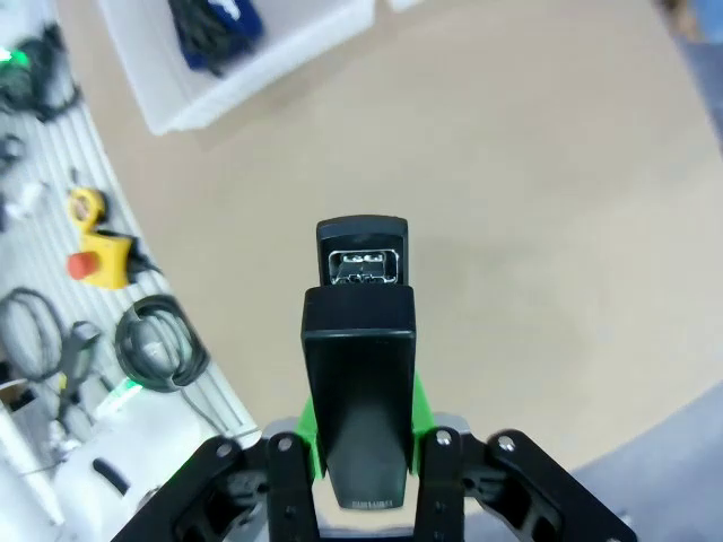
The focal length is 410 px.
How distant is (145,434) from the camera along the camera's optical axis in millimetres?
487

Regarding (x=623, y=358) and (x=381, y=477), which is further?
(x=623, y=358)

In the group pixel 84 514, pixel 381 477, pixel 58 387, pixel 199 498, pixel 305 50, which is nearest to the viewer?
pixel 199 498

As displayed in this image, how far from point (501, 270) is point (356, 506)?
0.904ft

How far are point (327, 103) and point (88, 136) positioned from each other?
44.3 cm

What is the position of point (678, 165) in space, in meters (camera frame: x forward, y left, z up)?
(0.307, -0.312, 0.111)

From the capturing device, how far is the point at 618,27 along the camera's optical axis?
11.21 inches

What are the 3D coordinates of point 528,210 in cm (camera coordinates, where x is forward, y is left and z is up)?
(34.2, -14.8, 6.0)

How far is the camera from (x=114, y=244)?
0.491 metres

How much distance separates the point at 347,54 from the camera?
1.080ft

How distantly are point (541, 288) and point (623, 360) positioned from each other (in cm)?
12.9

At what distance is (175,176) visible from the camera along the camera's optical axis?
1.235ft

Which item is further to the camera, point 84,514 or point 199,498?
point 84,514

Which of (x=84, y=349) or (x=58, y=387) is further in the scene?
(x=58, y=387)

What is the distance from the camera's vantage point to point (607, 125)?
1.024ft

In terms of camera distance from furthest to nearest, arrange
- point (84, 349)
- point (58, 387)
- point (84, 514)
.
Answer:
point (58, 387) > point (84, 349) > point (84, 514)

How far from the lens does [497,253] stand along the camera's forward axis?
354 millimetres

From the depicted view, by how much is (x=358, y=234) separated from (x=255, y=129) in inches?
10.85

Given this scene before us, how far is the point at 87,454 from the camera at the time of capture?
400 millimetres

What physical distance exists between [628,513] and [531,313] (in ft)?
5.879

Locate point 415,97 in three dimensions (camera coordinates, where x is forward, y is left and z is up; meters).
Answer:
(0.332, -0.046, 0.157)

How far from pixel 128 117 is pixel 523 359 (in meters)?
0.479

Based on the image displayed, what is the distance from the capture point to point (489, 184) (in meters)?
0.341
